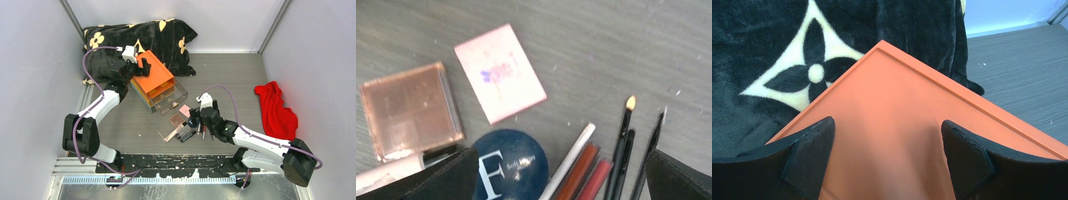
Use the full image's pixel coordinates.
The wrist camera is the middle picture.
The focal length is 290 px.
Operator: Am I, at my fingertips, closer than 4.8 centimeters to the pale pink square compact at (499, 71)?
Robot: No
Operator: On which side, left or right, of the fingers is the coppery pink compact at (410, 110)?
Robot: Left
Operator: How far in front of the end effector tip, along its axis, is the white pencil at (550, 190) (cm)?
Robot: 2.4 centimeters
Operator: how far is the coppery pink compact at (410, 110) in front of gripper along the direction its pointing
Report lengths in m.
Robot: 0.074 meters
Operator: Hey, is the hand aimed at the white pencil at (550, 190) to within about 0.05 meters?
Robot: No
